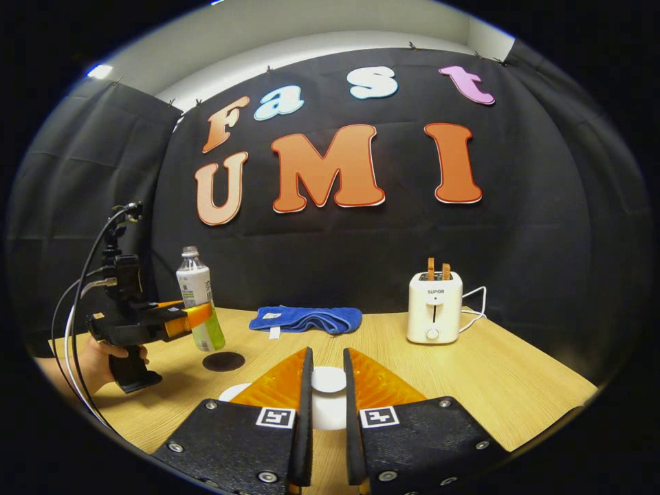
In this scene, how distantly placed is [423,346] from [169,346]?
25.76 inches

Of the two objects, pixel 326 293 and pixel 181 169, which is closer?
pixel 326 293

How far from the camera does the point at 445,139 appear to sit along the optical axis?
520 millimetres

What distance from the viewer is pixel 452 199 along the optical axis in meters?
0.540

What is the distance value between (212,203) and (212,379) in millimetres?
741

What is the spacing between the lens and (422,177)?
1.853 ft

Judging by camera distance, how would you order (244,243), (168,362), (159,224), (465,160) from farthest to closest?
(159,224)
(244,243)
(465,160)
(168,362)

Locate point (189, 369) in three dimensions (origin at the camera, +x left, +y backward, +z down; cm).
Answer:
(30.1, -32.7, 29.6)

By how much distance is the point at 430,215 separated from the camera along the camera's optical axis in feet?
1.877

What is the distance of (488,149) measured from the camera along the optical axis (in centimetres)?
47.1

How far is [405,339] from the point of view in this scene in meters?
0.458

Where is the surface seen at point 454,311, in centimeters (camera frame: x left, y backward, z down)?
(-25.5, -37.8, 14.7)

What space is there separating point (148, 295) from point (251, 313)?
24.69 inches

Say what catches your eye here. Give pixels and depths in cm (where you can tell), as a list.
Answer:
- white teacup lid (328, 379)
- dark round coaster (223, 361): 38.6 cm
- cream toaster (433, 316): 39.6 cm
- folded blue cloth (306, 320): 58.6 cm
- wooden table (502, 378)
- bottle (196, 295): 28.9 cm

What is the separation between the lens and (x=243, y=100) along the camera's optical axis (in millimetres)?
800

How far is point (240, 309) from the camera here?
781 millimetres

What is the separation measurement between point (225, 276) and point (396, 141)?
810mm

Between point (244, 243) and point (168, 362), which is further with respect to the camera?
point (244, 243)
